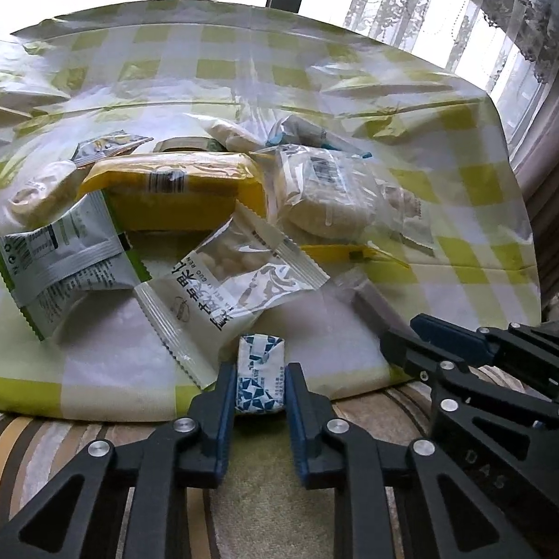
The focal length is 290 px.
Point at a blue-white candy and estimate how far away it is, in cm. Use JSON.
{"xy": [260, 371], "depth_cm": 11.8}
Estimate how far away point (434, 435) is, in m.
0.082
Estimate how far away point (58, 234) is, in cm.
10.7
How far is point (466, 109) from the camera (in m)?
0.255
